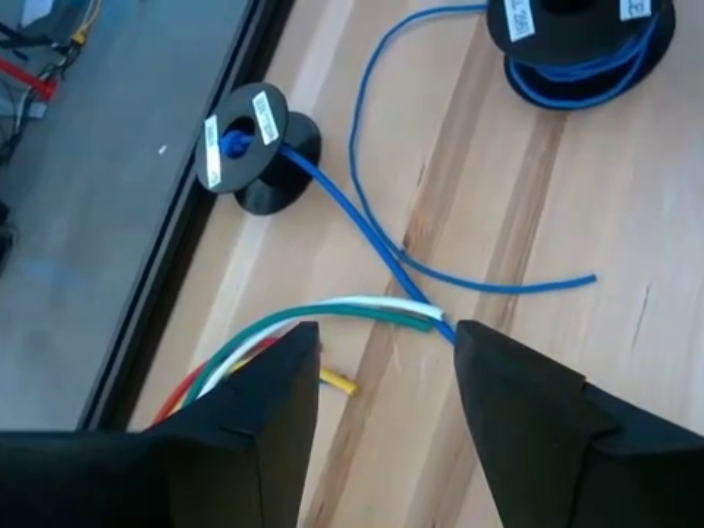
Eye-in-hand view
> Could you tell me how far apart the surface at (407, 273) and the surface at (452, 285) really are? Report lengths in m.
Roughly 0.023 metres.
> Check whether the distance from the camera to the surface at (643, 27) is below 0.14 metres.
No.
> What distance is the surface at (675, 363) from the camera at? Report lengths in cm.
Roughly 16.5 centimetres.
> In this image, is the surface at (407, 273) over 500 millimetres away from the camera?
No.
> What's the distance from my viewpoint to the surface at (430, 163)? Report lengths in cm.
Roughly 23.7 centimetres.
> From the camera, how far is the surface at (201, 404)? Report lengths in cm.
Roughly 6.8 centimetres.
